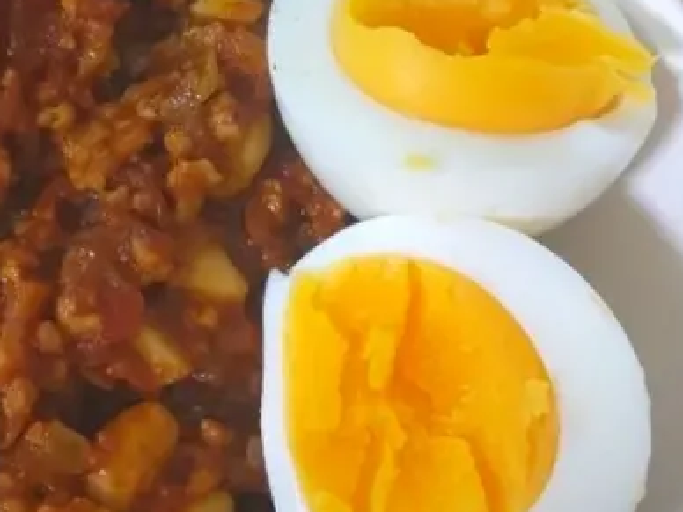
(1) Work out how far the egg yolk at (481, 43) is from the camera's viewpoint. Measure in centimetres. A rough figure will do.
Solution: 31 cm
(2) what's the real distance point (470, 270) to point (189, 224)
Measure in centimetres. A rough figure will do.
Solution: 3 cm
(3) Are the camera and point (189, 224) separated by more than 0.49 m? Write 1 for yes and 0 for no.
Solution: 0
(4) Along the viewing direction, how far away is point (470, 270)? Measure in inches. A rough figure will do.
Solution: 12 in
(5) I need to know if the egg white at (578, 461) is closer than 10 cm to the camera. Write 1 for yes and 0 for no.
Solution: 0
